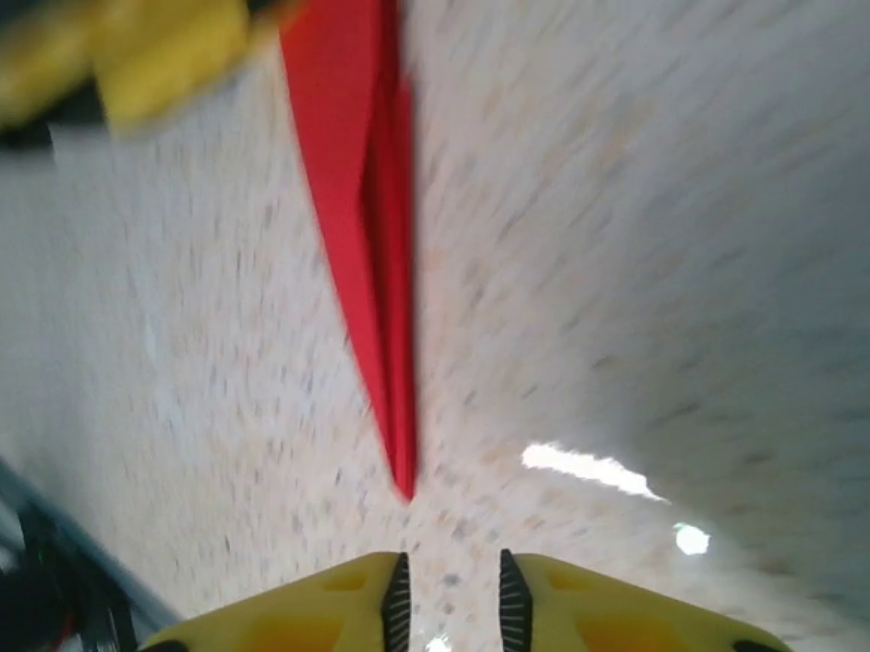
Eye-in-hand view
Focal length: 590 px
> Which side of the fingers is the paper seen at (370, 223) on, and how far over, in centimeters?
It comes to 1.9 centimeters to the left.
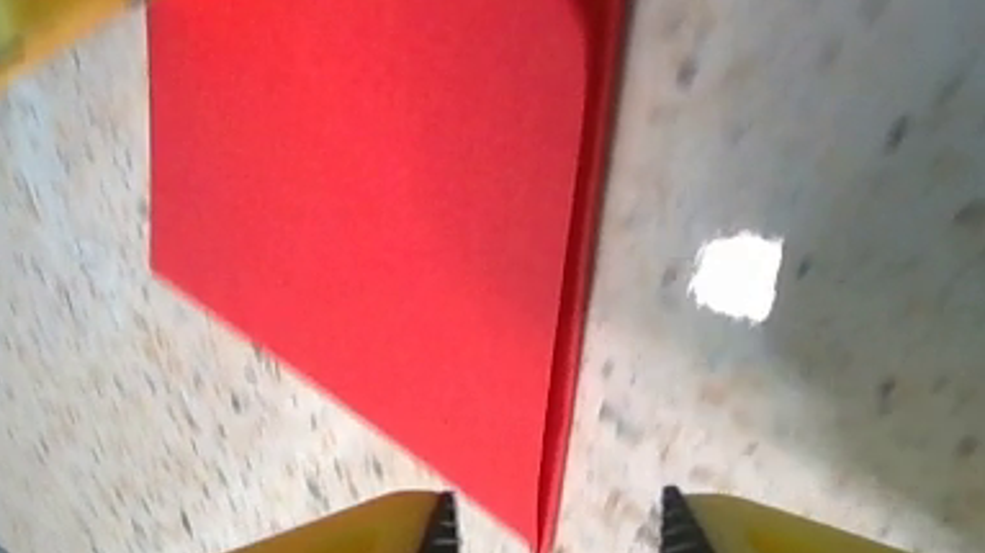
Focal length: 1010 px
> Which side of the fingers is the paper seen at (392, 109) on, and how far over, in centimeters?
It comes to 2.2 centimeters to the left.
